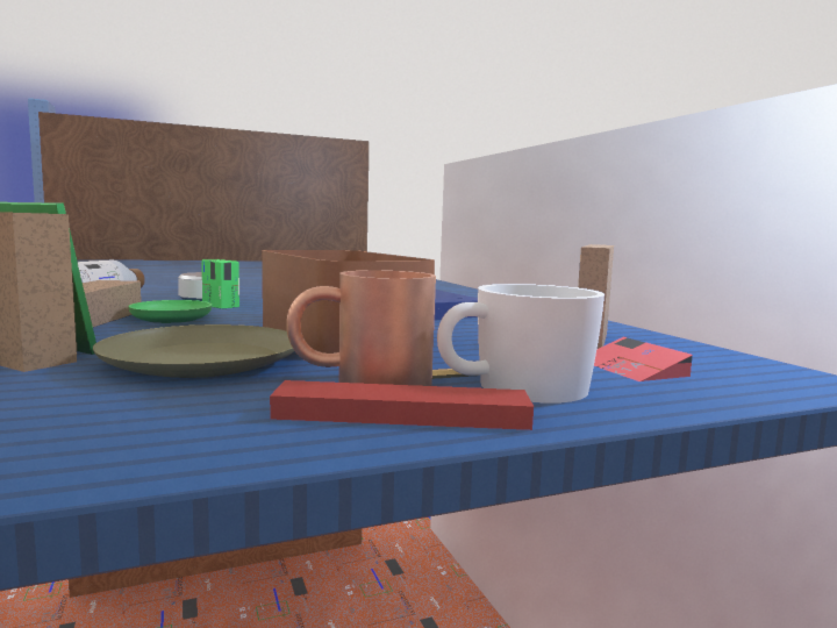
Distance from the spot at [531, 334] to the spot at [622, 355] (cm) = 16.7
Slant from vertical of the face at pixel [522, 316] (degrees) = 3
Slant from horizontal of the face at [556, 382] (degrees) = 84
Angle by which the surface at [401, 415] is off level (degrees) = 90
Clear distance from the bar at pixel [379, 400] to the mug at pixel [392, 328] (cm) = 1.4
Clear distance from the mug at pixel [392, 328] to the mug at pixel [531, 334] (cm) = 0.7
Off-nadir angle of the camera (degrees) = 81
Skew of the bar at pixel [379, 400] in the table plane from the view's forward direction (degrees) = 89
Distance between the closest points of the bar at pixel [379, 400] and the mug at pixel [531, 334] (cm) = 2.0
